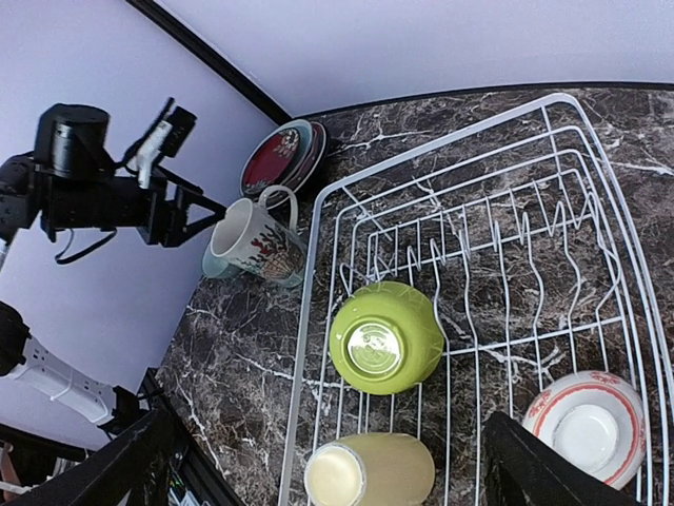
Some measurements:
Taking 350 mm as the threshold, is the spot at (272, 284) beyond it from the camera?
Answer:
Yes.
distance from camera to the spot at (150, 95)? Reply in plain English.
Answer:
Approximately 691 mm.
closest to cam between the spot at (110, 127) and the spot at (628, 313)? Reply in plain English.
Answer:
I'd say the spot at (628, 313).
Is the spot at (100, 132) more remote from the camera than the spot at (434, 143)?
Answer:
No.
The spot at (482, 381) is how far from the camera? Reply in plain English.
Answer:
Estimated at 317 mm.
